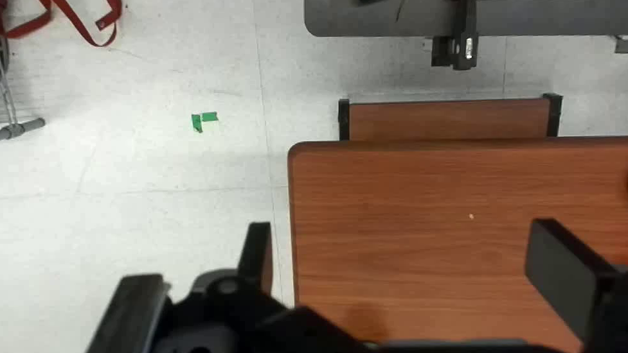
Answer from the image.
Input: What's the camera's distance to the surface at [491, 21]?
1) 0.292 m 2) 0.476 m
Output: 2)
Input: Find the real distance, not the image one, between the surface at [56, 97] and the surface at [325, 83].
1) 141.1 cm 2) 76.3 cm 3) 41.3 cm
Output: 2)
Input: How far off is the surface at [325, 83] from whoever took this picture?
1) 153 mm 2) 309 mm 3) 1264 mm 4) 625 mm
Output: 3)
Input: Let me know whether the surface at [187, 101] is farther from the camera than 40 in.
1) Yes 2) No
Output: 1)
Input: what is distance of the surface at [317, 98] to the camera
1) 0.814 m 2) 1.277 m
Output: 2)
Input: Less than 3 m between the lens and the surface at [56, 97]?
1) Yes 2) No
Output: 1)
